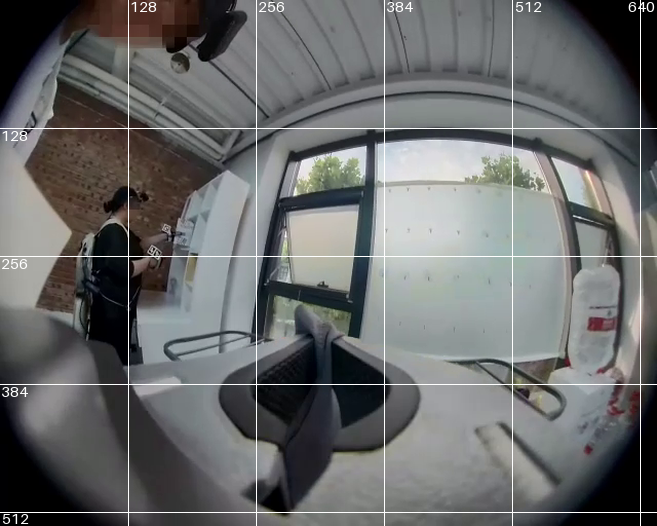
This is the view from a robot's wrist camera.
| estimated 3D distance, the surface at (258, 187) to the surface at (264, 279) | 2.8 ft |
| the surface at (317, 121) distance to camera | 3.8 ft |
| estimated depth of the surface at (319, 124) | 3.9 ft |
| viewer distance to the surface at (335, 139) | 4.4 ft |
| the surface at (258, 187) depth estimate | 4.2 ft |
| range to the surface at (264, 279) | 4.5 ft |
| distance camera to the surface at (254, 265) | 4.3 ft |
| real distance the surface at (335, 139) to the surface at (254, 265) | 4.9 ft |
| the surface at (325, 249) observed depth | 4.5 ft |
